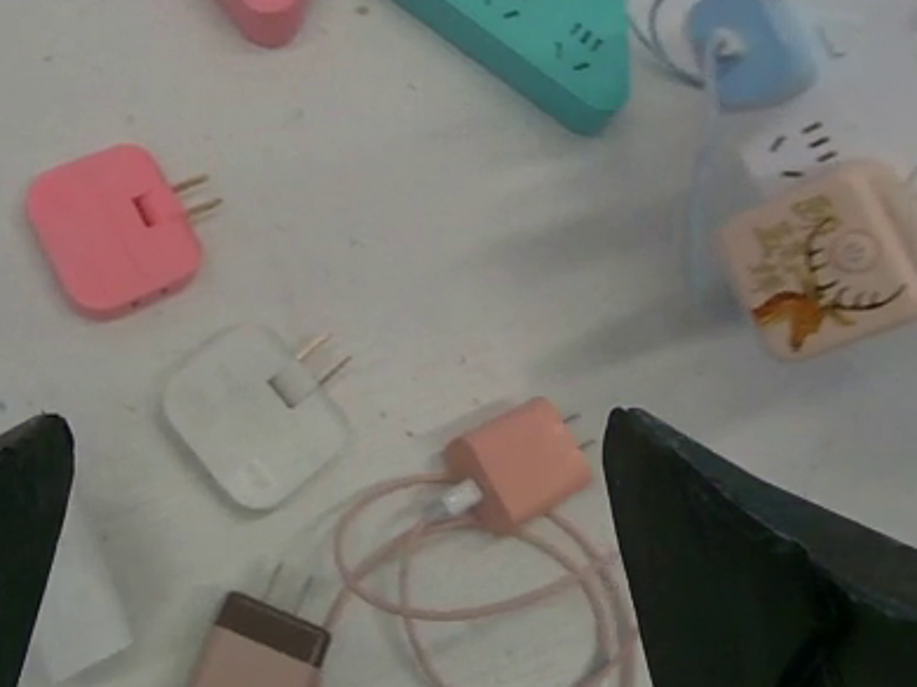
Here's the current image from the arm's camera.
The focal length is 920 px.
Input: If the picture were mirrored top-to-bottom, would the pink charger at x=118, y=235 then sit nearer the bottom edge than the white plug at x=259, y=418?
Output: yes
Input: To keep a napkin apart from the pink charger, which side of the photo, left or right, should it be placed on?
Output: right
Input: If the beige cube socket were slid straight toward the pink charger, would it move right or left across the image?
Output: left
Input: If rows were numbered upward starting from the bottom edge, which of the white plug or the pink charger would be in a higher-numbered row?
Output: the pink charger
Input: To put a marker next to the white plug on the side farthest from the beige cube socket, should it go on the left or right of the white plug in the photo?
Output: left
